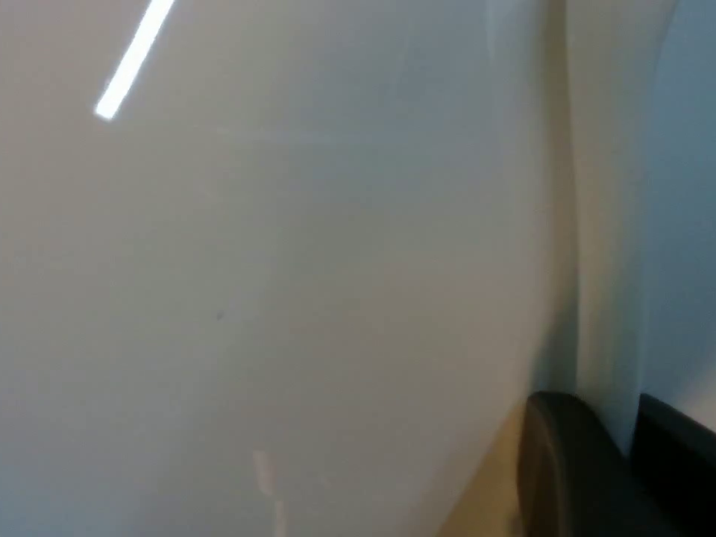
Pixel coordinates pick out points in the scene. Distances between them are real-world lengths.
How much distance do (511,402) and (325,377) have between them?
0.112 ft

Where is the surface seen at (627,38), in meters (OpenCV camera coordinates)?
(0.045, -0.039, 0.116)

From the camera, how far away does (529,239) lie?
0.118m

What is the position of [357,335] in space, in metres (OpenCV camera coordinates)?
(0.000, 0.011, 0.115)

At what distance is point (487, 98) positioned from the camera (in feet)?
0.374

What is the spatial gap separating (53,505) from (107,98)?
65 millimetres

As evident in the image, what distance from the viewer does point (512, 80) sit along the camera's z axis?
114 mm

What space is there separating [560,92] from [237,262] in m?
0.061

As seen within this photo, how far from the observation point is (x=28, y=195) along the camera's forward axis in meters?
0.102

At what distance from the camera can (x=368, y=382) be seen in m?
0.117

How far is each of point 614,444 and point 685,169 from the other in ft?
0.169

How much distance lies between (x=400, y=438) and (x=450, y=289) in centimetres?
2.8

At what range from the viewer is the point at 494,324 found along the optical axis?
0.391 ft

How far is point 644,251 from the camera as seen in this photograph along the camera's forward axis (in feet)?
0.402

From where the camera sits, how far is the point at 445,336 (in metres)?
0.118

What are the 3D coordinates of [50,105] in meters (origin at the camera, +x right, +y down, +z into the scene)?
(-0.046, -0.025, 0.100)

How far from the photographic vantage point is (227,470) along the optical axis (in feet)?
0.372

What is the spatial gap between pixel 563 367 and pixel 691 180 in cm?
4.0
